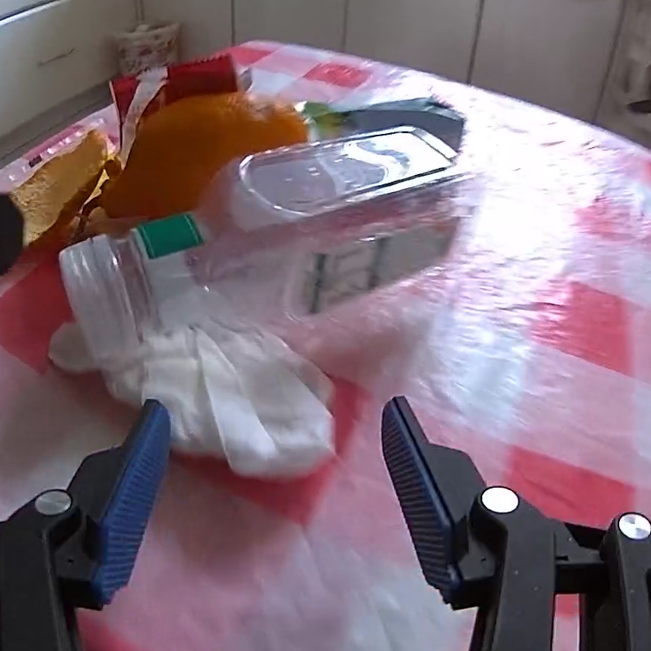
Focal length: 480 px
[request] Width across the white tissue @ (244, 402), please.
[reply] 0.069 meters.
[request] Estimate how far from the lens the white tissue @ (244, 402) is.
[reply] 0.143 meters.
